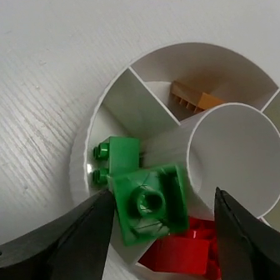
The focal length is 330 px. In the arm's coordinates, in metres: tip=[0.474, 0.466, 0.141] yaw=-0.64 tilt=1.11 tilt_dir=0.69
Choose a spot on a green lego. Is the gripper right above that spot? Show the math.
Green lego: pixel (148, 197)
Where the gripper would land: (163, 197)
Offset right in the image ≈ -0.012 m
Offset up in the image ≈ -0.002 m
Image right, in the arm's axes = (cos(yaw), sin(yaw)) = (cos(-0.64), sin(-0.64)) = (0.802, -0.597)
Image up, in the arm's axes = (-sin(yaw), cos(yaw)) = (0.597, 0.802)
Move = offset right × image right + offset up × image up = -0.012 × (0.802, -0.597) + (-0.002) × (0.597, 0.802) = (-0.011, 0.006) m
New position = tip + move = (0.474, 0.466) + (-0.011, 0.006) = (0.463, 0.472) m
Distance to move = √((-0.011)² + 0.006²) = 0.013 m
Lined up (within 0.02 m)? 0.013 < 0.02, so yes
